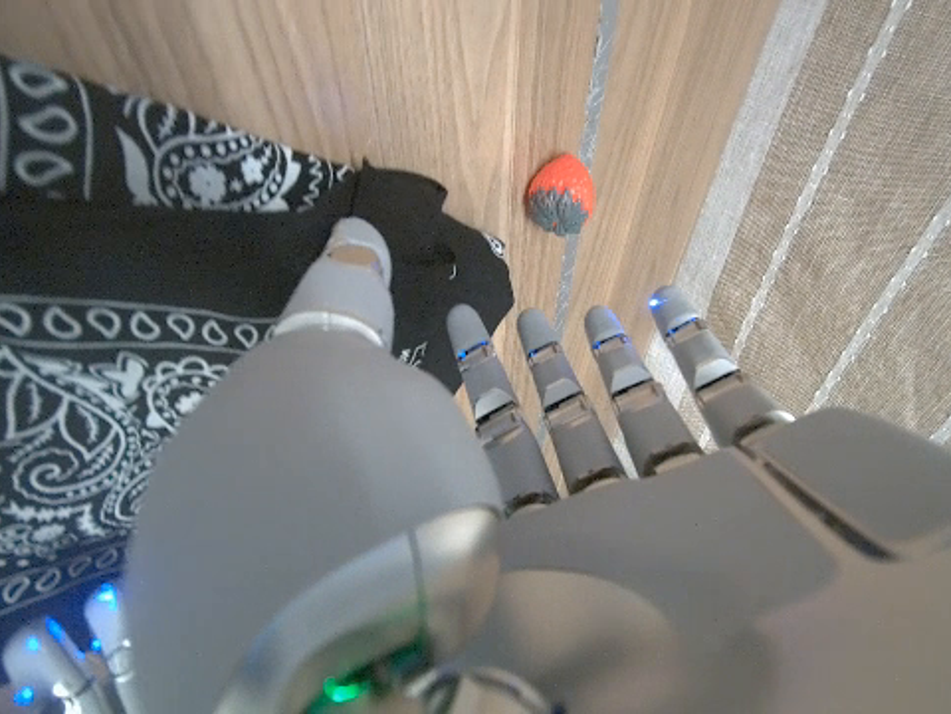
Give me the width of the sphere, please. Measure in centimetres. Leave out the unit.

4.3

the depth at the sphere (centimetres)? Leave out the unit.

26.1

